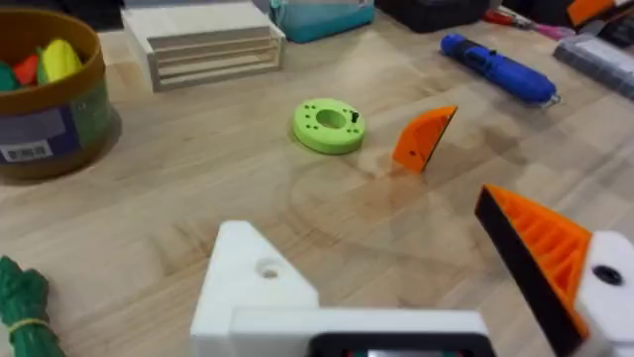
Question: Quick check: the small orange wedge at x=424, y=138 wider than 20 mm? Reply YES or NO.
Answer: YES

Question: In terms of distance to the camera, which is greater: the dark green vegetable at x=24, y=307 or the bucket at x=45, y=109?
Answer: bucket

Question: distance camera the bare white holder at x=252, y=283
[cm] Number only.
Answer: 10.4

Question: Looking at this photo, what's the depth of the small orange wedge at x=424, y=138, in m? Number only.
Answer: 0.397

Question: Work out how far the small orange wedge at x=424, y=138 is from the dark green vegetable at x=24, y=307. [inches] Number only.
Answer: 14.7

